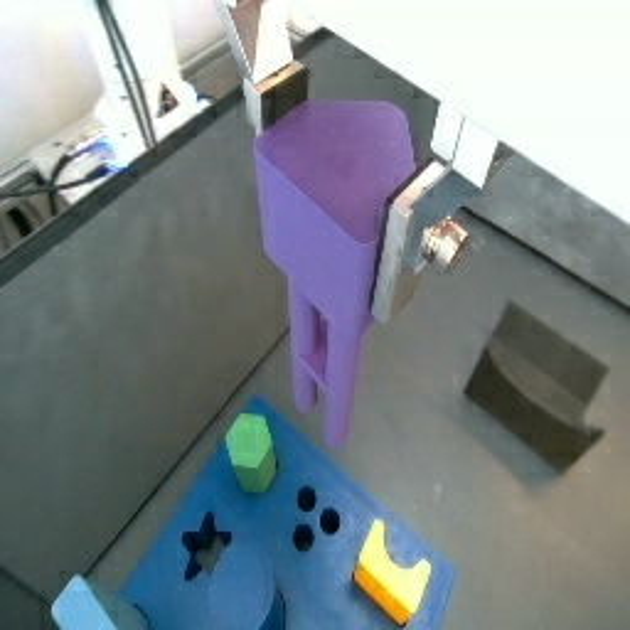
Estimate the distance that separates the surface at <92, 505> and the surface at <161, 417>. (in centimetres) ~8.9 centimetres.
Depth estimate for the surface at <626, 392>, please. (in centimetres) ~46.2 centimetres.
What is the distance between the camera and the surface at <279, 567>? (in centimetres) ~33.6 centimetres.
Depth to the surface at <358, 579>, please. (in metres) ~0.321 metres.
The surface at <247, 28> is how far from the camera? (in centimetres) ~12.2 centimetres.
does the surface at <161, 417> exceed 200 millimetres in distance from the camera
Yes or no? Yes.
